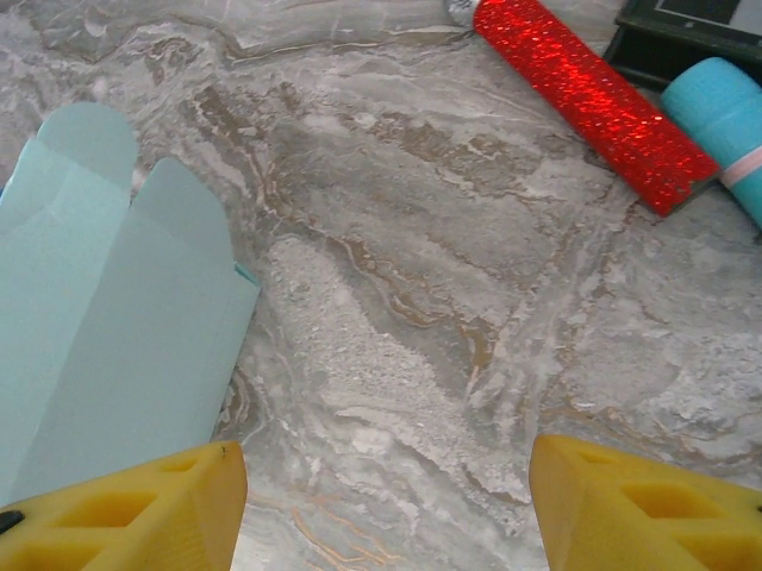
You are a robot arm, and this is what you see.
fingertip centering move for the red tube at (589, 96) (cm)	right: 12.5, then up: 5.7
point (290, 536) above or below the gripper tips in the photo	below
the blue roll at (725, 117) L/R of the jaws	right
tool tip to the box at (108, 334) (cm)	16.1
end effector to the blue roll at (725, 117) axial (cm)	19.8
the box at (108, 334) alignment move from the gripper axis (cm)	left: 11.9, then down: 3.3
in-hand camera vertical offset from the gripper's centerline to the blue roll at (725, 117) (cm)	up: 4.8
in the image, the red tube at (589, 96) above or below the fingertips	above
